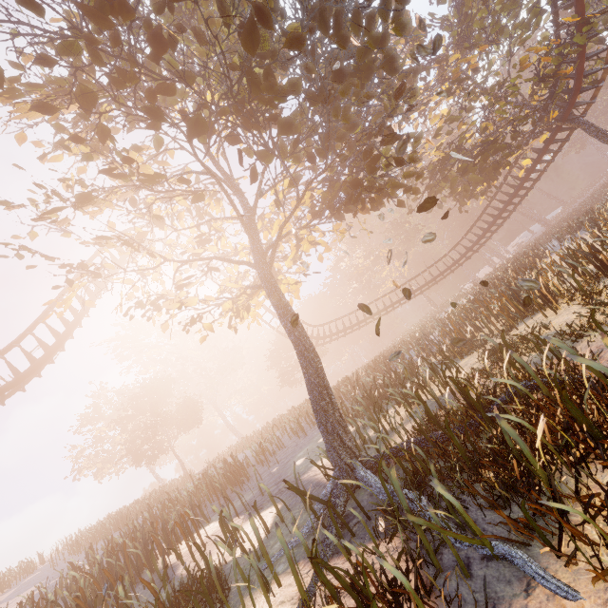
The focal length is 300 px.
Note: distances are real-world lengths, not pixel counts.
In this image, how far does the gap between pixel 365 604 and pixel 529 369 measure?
3.66 m

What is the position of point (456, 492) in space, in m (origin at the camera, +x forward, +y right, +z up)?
(4.09, 2.05, -2.54)

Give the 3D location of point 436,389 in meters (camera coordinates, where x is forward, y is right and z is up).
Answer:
(9.64, 4.20, -2.73)

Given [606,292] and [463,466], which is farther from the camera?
[606,292]

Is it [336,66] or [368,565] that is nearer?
[368,565]

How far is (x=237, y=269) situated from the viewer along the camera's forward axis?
11.4 metres

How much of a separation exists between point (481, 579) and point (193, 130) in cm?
722

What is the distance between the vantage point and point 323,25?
209 inches

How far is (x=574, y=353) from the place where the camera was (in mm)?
4078

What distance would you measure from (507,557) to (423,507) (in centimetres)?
120

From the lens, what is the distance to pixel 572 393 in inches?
165

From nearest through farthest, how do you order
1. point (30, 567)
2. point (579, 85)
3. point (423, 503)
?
point (423, 503), point (579, 85), point (30, 567)

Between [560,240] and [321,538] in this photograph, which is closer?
[321,538]

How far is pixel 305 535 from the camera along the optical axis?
18.0ft

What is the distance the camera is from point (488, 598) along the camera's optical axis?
2.52 meters

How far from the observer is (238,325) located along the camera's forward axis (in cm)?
6994

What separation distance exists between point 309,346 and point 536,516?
4562mm

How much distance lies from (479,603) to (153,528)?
10948mm

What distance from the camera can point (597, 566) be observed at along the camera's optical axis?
2238 mm

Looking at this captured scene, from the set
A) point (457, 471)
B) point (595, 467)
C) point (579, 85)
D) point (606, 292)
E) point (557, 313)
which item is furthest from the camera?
point (579, 85)

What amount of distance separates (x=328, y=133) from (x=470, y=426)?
6.58m

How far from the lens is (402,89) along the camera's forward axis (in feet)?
22.8

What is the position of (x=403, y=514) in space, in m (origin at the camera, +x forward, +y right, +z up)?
(3.13, 1.02, -2.17)
